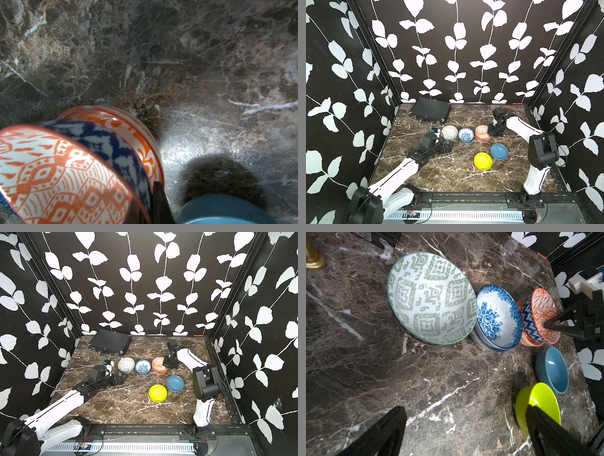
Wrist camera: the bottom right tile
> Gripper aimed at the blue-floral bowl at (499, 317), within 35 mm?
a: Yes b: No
b
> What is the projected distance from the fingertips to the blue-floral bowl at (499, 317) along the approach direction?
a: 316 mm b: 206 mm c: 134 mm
b
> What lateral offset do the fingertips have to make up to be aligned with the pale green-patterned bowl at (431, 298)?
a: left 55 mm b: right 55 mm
a
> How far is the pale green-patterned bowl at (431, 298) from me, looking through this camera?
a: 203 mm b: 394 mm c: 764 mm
a
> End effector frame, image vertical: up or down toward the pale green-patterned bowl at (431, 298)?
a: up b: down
a
